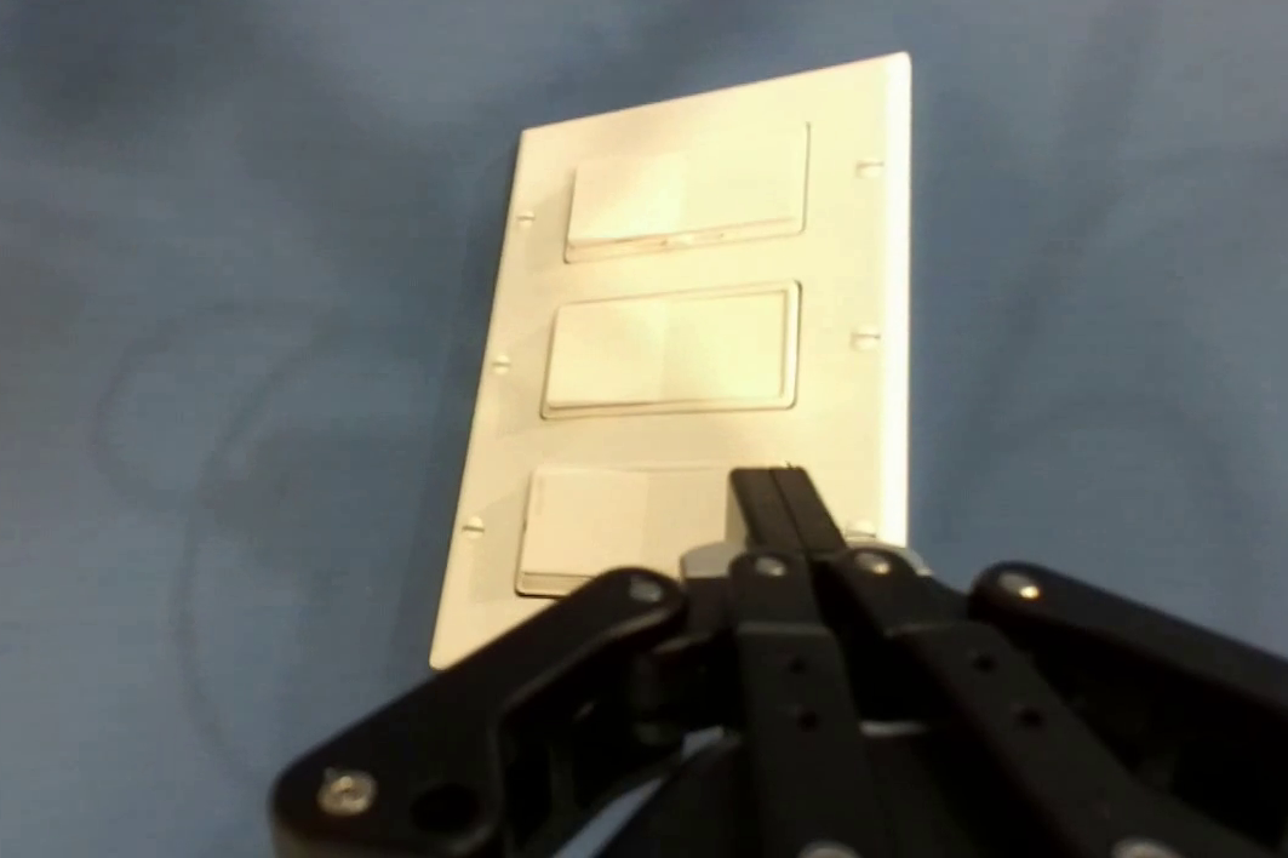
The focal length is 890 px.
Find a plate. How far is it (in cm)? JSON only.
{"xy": [663, 440], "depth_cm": 20.9}
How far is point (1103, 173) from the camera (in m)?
0.199
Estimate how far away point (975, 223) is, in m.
0.207
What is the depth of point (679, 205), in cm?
23.1
